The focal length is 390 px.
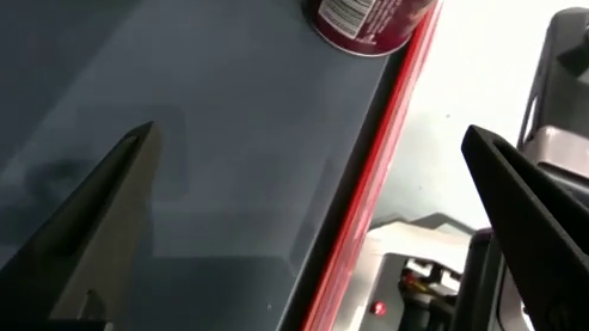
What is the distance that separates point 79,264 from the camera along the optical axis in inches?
2.99

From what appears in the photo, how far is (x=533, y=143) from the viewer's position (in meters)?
0.446

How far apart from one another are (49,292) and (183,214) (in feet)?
0.319

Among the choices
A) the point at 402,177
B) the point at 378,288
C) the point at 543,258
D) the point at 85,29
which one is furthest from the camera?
the point at 402,177

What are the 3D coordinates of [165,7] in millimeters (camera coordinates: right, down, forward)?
(-69, -84, 204)

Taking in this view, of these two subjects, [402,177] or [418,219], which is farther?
[402,177]

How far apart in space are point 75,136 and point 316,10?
0.456ft

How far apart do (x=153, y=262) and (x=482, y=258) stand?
43.8 centimetres

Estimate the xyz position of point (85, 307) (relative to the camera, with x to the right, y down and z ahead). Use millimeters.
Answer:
(-42, 29, 79)

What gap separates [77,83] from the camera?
0.592 ft

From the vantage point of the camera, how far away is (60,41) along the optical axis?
18.7cm

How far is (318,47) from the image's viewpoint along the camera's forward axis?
21.5cm

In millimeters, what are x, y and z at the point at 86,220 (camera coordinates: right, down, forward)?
(-47, 13, 89)

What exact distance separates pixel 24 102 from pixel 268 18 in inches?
4.96

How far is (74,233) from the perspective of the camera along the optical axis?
3.35 inches

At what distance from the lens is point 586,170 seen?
0.422 metres

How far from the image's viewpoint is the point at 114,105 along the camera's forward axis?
0.590 ft

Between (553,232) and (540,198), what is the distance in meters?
0.014

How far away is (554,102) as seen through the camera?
46.4 cm

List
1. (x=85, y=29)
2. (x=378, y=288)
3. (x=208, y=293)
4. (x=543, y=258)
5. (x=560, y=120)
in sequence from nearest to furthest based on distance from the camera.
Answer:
1. (x=543, y=258)
2. (x=208, y=293)
3. (x=85, y=29)
4. (x=560, y=120)
5. (x=378, y=288)

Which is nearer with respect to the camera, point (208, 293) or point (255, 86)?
point (208, 293)

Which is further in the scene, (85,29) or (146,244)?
(85,29)

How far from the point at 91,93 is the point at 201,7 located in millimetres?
74
